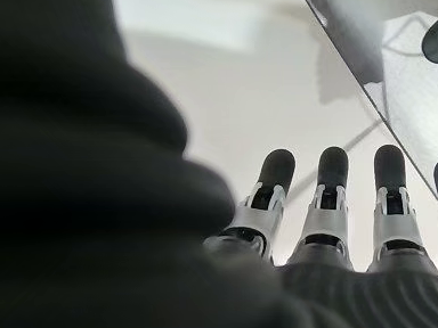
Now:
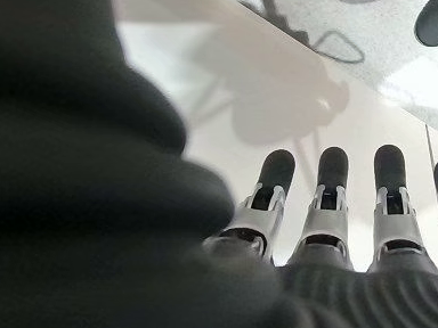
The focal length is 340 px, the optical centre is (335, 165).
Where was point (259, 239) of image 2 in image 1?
on the gripper
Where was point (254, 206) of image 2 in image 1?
on the gripper
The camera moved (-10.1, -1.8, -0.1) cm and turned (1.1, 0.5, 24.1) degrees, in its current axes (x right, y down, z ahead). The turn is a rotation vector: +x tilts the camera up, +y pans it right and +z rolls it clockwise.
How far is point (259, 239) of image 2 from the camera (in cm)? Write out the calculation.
Match in image 1: it moves with the camera, so can't triangulate
Estimated depth ≈ 9.1 cm
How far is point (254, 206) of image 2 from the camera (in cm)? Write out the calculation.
Match in image 1: it moves with the camera, so can't triangulate
Estimated depth ≈ 10.1 cm
